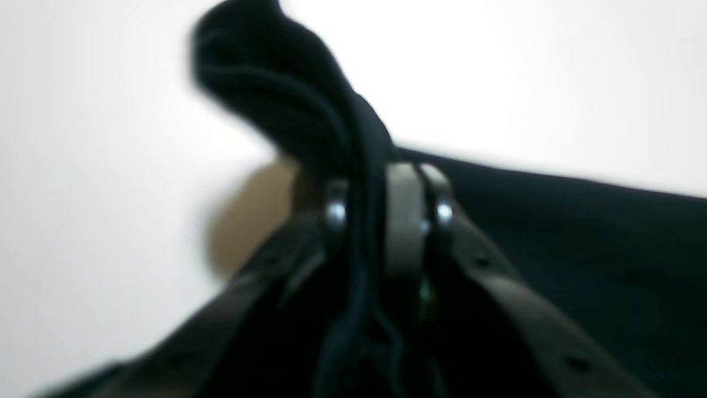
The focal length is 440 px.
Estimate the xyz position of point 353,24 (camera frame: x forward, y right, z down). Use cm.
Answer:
(25.4, 0.0, -9.9)

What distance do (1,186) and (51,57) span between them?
7.4cm

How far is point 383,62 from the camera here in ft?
0.804

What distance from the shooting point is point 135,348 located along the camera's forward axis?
0.632 feet

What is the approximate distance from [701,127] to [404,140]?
6.56 inches

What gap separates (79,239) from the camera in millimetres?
210

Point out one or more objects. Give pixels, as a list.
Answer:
- T-shirt (271, 64)

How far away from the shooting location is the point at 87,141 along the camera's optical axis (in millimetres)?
227

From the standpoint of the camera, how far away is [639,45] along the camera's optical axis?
251 mm

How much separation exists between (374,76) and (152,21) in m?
0.128

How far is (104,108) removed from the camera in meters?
0.234

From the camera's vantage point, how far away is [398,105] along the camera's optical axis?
235 mm

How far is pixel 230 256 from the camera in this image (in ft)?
0.676

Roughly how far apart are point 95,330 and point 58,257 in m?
0.040

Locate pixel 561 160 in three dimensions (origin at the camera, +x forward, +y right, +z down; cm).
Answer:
(22.5, 10.9, -2.0)
